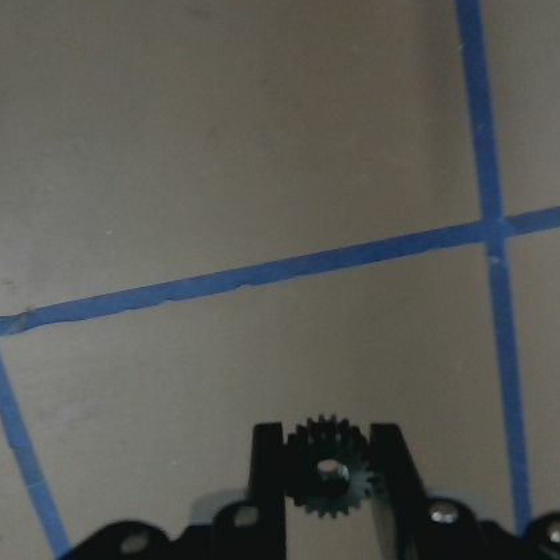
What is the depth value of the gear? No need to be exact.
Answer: ~5in
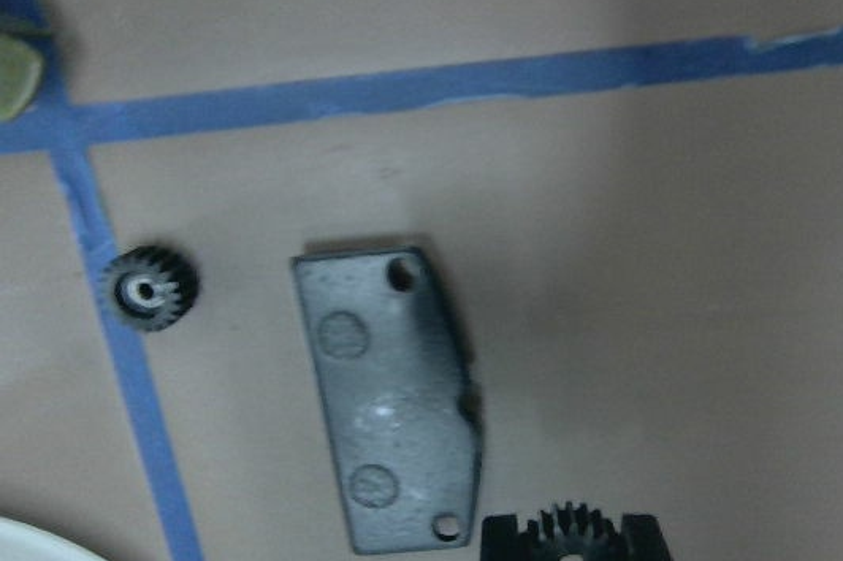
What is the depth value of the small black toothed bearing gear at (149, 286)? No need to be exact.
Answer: ~8in
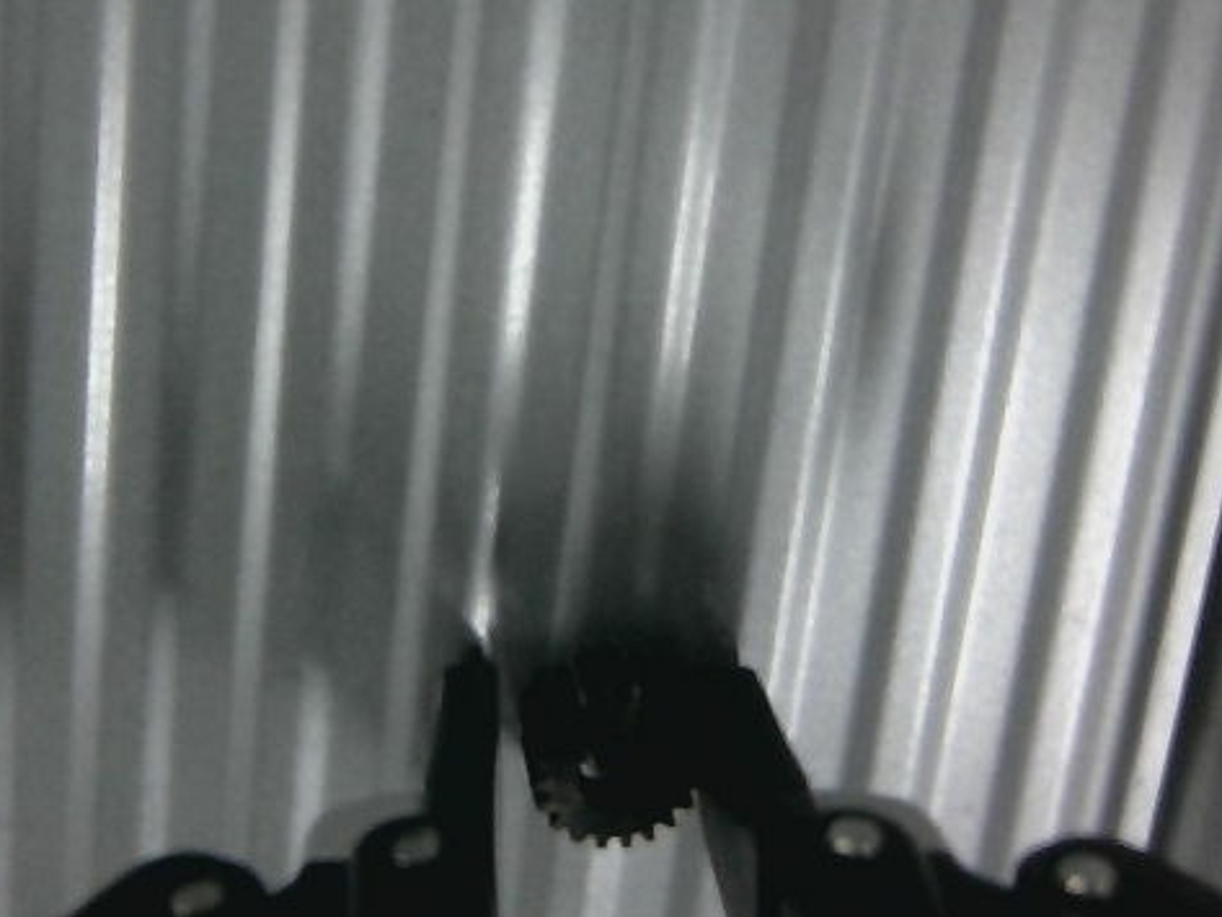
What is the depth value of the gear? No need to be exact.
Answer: ~6in
